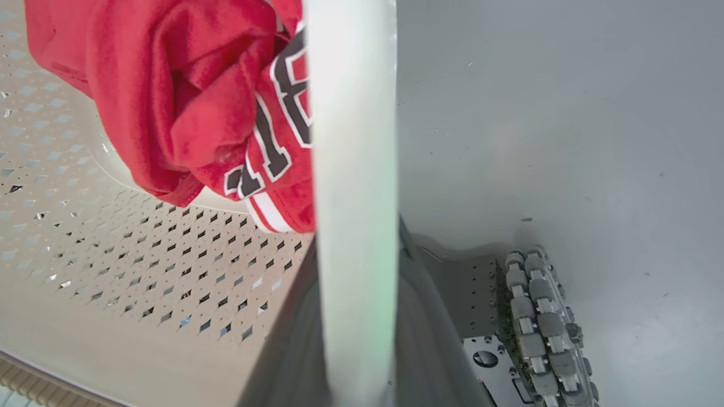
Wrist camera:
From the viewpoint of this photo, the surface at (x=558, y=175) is 41.8 centimeters away.
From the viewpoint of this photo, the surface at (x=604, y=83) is 35.7 centimeters away.
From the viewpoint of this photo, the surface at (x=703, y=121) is 34.6 centimeters away.
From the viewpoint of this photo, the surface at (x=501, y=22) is 35.8 centimeters away.
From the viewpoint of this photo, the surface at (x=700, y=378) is 50.5 centimeters away.
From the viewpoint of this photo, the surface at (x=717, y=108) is 33.7 centimeters away.
